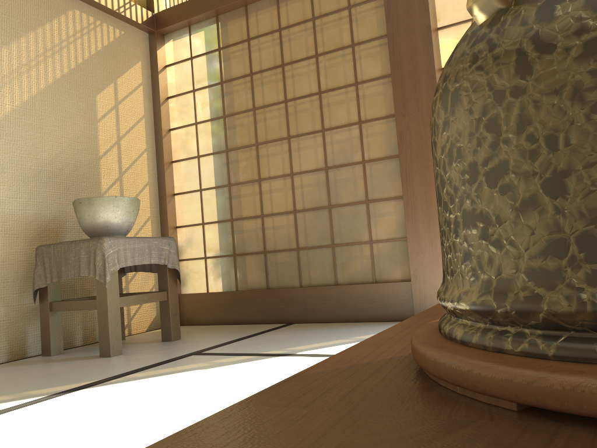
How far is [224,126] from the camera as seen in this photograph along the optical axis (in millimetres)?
3716

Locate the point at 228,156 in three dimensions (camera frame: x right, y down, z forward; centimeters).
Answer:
(-50, -48, 370)

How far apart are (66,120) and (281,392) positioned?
3.42 meters

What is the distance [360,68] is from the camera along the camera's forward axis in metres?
3.25

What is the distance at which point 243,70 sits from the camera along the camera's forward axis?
3.66 meters

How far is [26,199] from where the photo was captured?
9.59 ft

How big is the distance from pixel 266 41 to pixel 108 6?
1.10 m

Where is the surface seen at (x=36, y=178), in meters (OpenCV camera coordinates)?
(-1.52, -0.27, 2.99)

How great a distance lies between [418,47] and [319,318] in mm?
1737

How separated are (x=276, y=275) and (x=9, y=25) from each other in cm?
218

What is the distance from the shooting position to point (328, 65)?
3.35 meters

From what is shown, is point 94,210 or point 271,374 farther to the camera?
point 94,210

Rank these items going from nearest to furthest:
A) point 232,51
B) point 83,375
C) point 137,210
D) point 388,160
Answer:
point 83,375 → point 137,210 → point 388,160 → point 232,51

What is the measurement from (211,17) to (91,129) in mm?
1220

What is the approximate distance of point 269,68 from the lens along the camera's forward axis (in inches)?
140

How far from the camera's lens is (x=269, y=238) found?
11.6 ft

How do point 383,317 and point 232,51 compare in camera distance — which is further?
point 232,51

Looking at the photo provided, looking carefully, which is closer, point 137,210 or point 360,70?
point 137,210

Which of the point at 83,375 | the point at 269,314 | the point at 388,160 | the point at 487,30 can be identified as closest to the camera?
the point at 487,30

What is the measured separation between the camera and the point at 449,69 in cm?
21

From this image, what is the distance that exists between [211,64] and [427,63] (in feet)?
5.34

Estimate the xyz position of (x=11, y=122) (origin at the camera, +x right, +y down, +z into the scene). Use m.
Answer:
(-1.60, -0.57, 2.90)

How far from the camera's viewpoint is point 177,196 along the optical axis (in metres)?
3.91
